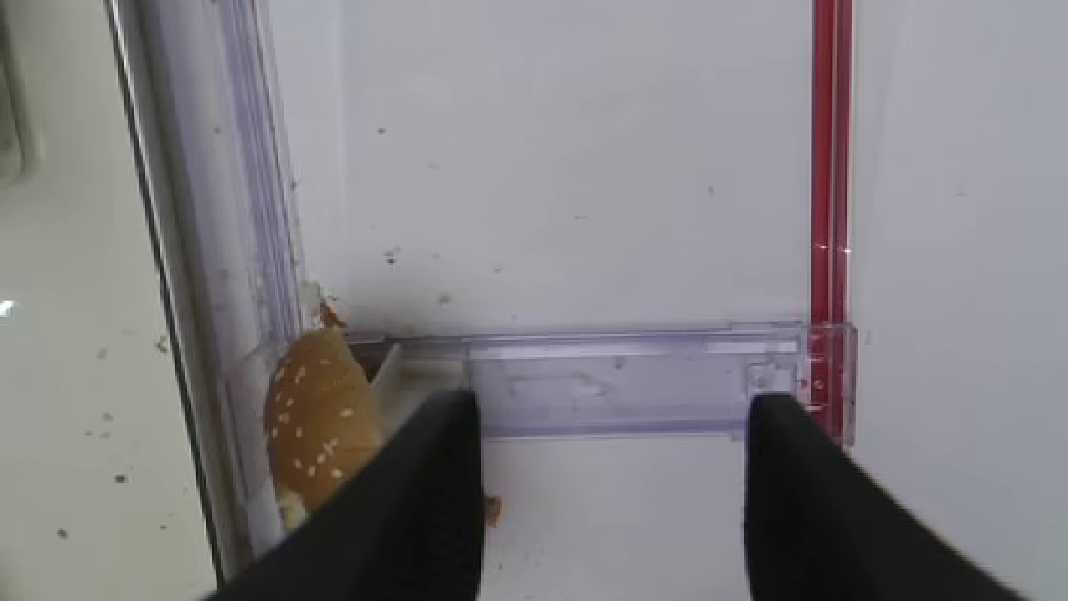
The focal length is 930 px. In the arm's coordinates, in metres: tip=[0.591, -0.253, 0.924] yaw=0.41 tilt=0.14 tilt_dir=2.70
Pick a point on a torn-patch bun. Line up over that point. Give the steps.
Torn-patch bun: at (319, 411)
Going straight down, the gripper lands at: (660, 180)
Offset right in the image: about -0.076 m
Offset up in the image: about -0.041 m
Image right, in the arm's axes = (cos(yaw), sin(yaw)) = (cos(0.41), sin(0.41)) = (0.917, 0.399)
Image up, in the arm's axes = (-sin(yaw), cos(yaw)) = (-0.399, 0.917)
Move = offset right * image right + offset up * image up = -0.076 * (0.917, 0.399) + (-0.041) * (-0.399, 0.917) = (-0.053, -0.068) m
New position = tip + move = (0.591, -0.253) + (-0.053, -0.068) = (0.538, -0.321) m
Length of the move = sqrt((-0.053)^2 + (-0.068)^2) = 0.086 m
Lined up before the move (within 0.02 m)? 0.086 >= 0.02, so no
